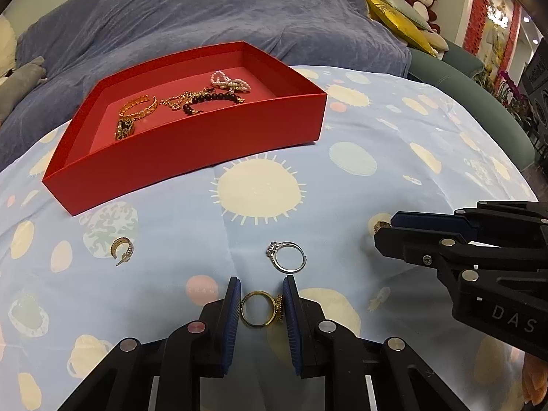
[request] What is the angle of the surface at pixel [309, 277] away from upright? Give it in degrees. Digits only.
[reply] 90
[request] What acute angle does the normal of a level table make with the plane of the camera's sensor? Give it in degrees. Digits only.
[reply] 52
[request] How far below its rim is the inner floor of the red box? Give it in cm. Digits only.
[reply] 4.9
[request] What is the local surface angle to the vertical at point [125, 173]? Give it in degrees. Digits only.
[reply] 1
